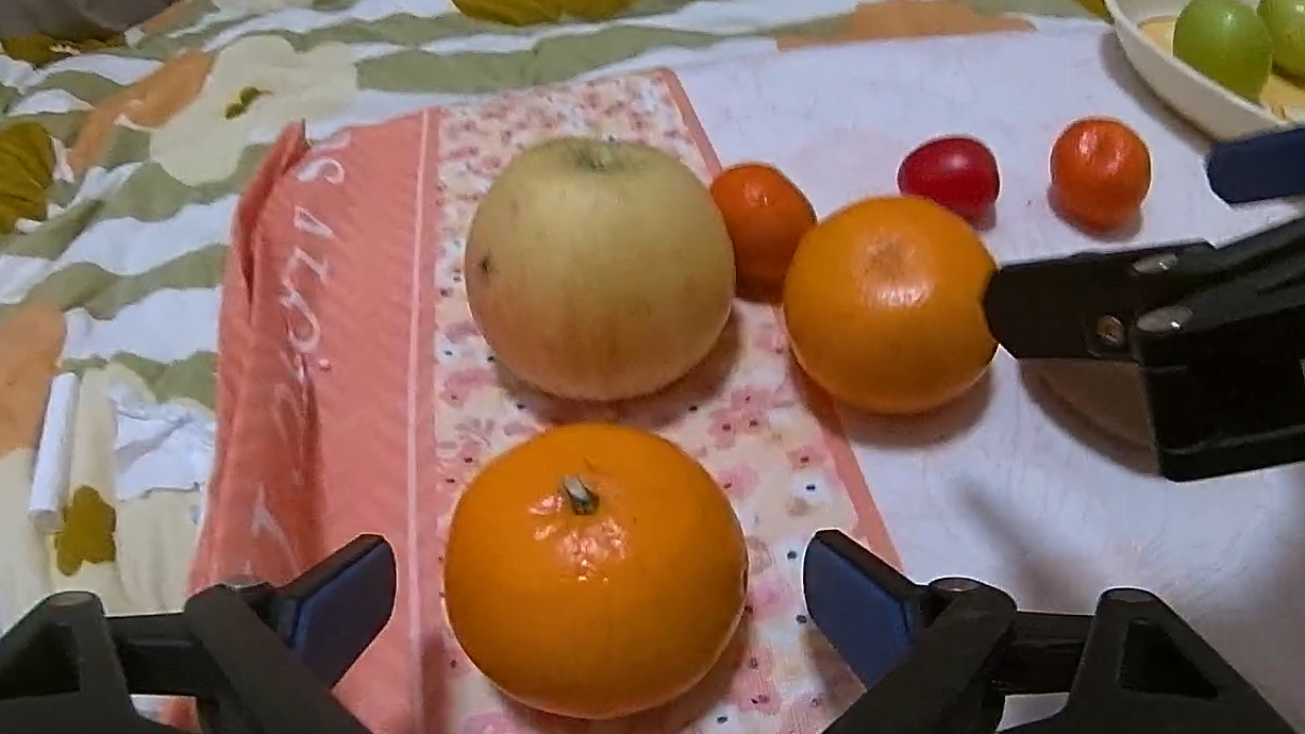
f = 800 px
Prompt: After the large orange near column 597, row 570 and the red tomato near column 950, row 177 trade places, the large orange near column 597, row 570 ends up on which side of where it started in the image, left or right?
a. right
b. left
Response: a

Prompt: If the photo were rotated 180 degrees, which side would the red tomato near column 950, row 177 end up on, left or right?
a. right
b. left
Response: b

